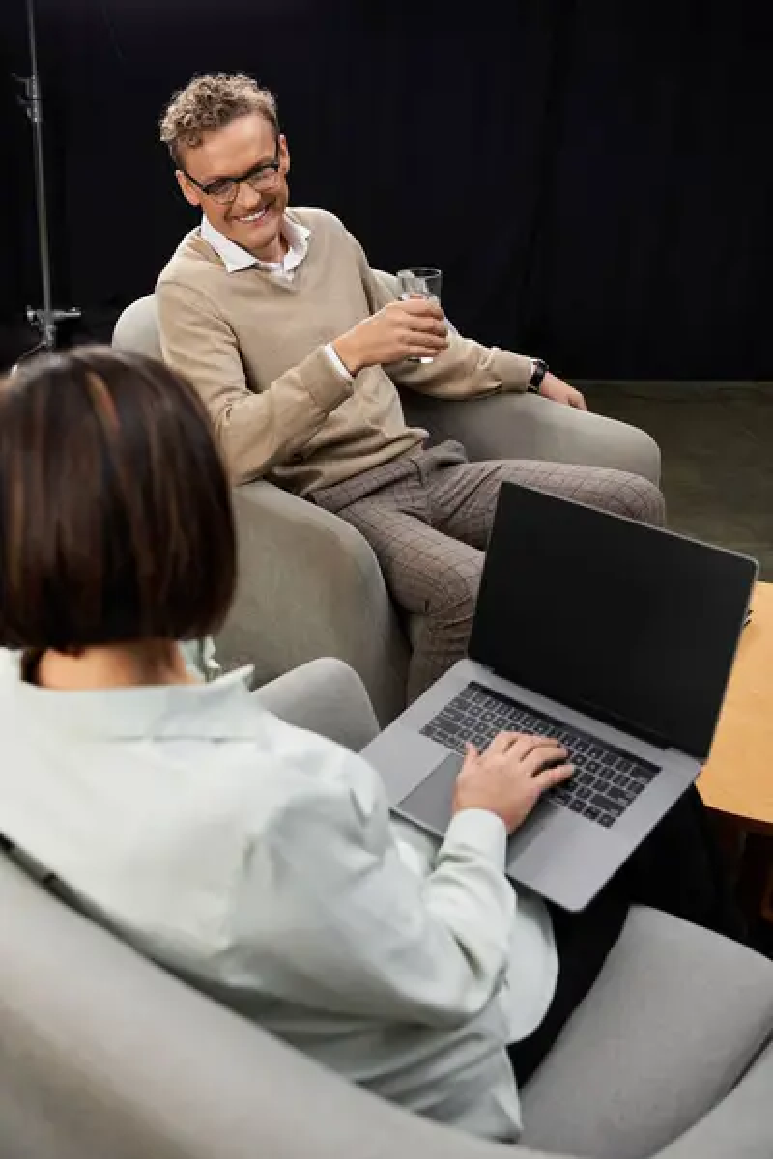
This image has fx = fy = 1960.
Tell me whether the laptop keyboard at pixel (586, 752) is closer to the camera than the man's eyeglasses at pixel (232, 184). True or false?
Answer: True.
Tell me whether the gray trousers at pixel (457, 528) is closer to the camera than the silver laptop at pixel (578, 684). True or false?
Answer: False.
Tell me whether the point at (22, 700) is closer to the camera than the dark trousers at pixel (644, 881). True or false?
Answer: True.
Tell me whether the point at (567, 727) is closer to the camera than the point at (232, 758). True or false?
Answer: False.
